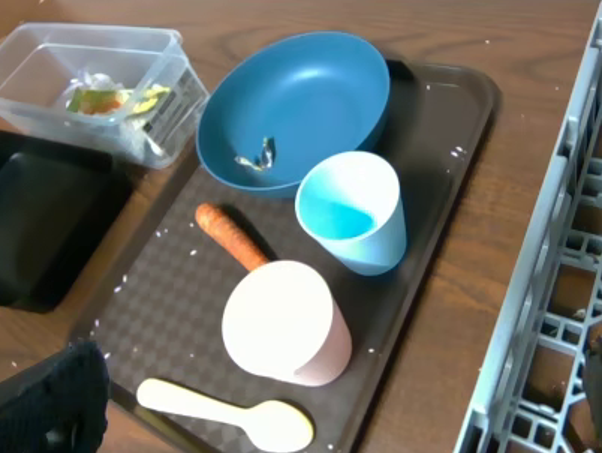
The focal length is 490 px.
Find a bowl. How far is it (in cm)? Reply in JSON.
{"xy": [303, 96], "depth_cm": 53.4}
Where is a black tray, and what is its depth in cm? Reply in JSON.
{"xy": [150, 318], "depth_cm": 44.9}
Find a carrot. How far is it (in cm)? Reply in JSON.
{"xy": [216, 224], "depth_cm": 45.3}
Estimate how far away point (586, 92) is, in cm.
31.6
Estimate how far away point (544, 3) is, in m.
0.505
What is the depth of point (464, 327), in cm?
35.8
